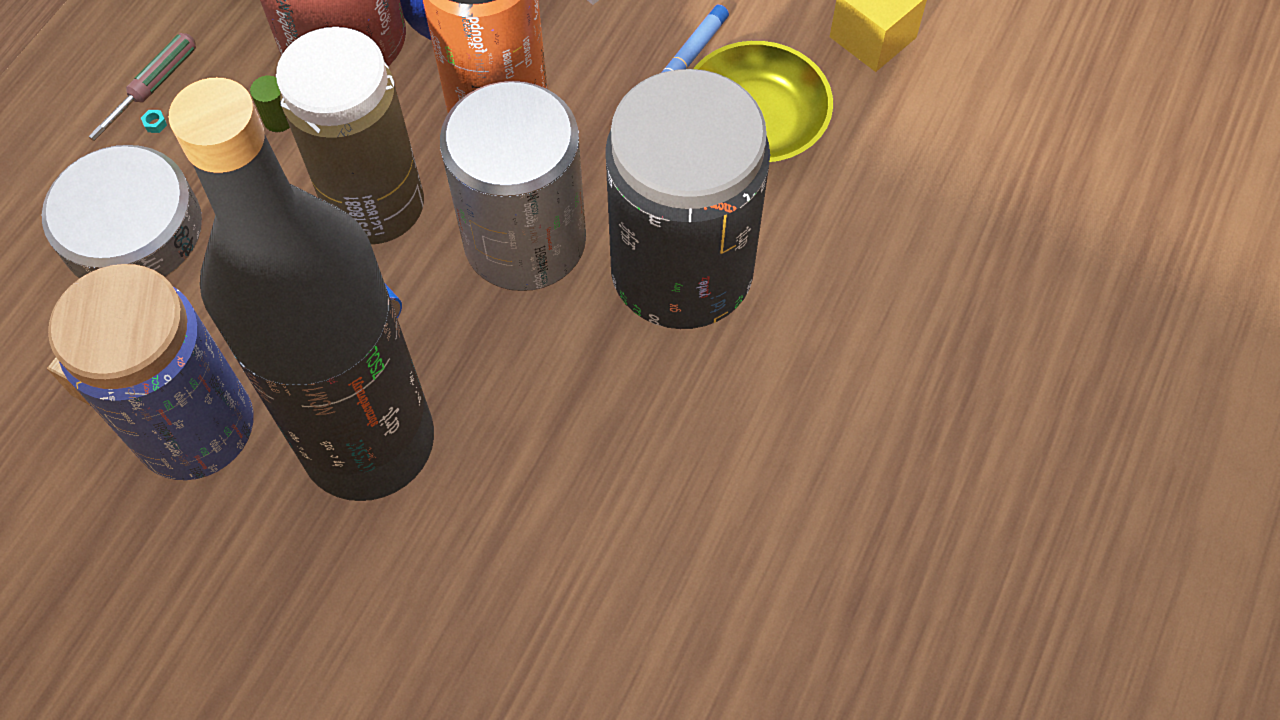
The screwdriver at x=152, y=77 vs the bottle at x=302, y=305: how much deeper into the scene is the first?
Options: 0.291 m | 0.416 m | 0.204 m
0.291 m
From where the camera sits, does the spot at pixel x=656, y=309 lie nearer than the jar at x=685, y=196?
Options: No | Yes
No
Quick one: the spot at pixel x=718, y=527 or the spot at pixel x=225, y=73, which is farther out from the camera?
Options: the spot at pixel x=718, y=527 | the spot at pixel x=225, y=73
the spot at pixel x=225, y=73
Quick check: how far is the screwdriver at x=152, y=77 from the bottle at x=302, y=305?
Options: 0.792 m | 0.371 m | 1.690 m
0.371 m
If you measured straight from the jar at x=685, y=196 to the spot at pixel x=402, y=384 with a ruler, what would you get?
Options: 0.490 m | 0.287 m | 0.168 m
0.168 m
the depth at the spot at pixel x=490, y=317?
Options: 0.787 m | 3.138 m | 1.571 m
0.787 m
